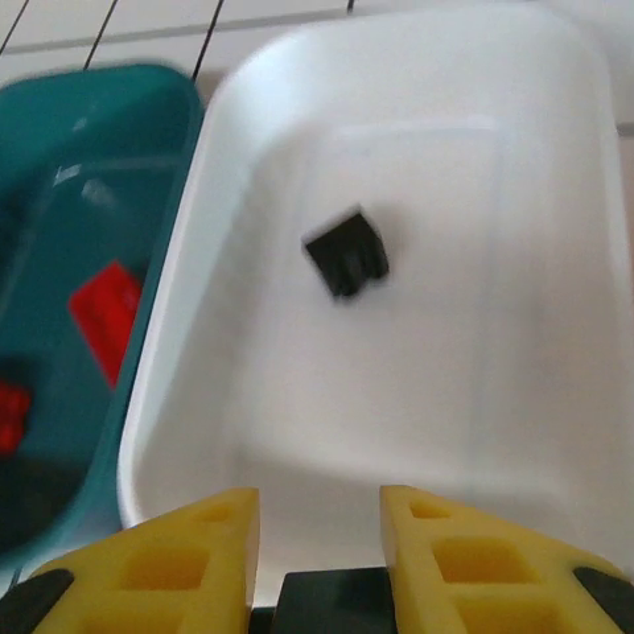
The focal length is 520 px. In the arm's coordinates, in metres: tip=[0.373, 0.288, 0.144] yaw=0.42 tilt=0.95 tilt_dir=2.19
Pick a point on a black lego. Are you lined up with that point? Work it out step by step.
Black lego: pixel (333, 601)
Spot straight below the gripper: (405, 549)
Offset right in the image ≈ 0.006 m (measured parallel to the ground, though from here the point appears left of the landing spot)
Offset up in the image ≈ -0.014 m
Image right, in the arm's axes = (cos(yaw), sin(yaw)) = (cos(0.42), sin(0.42)) = (0.913, 0.408)
Image up, in the arm's axes = (-sin(yaw), cos(yaw)) = (-0.408, 0.913)
Move = offset right · image right + offset up · image up = 0.006 · (0.913, 0.408) + (-0.014) · (-0.408, 0.913) = (0.011, -0.010) m
Target = tip + move = (0.373, 0.288) + (0.011, -0.010) = (0.384, 0.278) m
Length of the move = √(0.011² + (-0.010)²) = 0.015 m
Lined up (within 0.02 m)? 0.015 < 0.02, so yes
